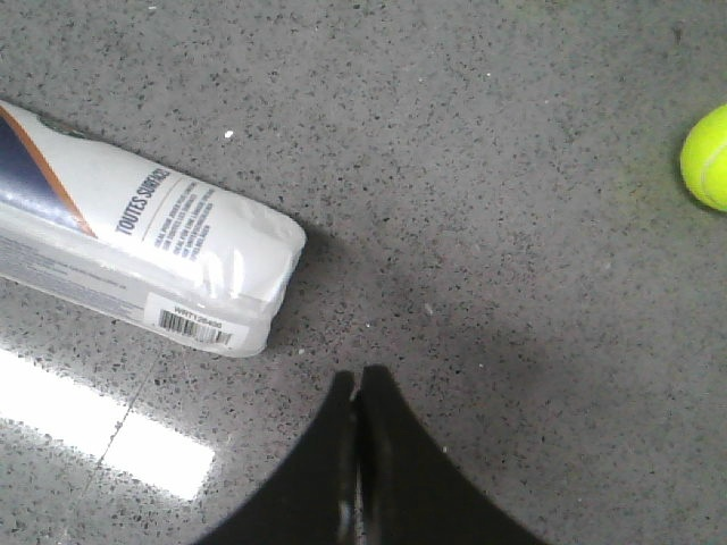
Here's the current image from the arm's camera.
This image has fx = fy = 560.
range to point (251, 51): 33 centimeters
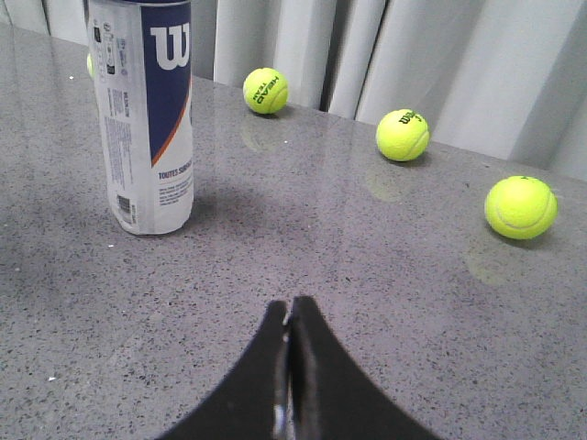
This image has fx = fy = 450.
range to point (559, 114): 62 centimeters
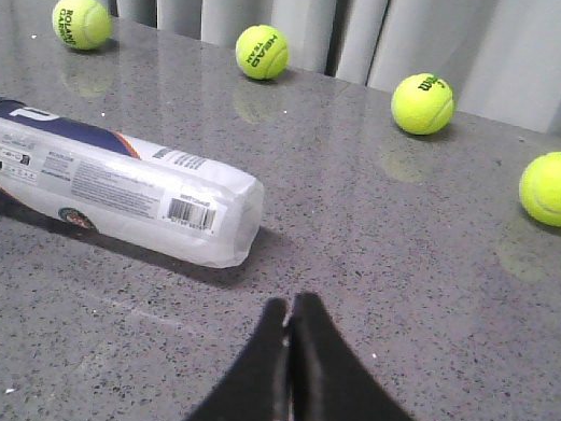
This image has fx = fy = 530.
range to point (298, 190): 48 centimeters
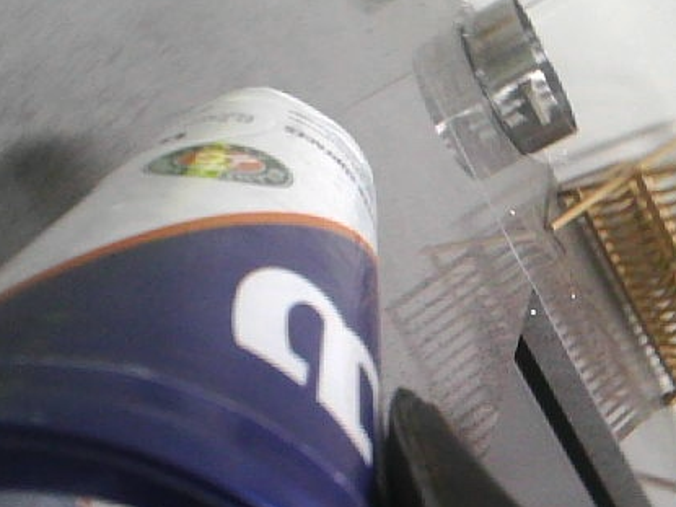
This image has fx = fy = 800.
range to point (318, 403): 10 centimeters
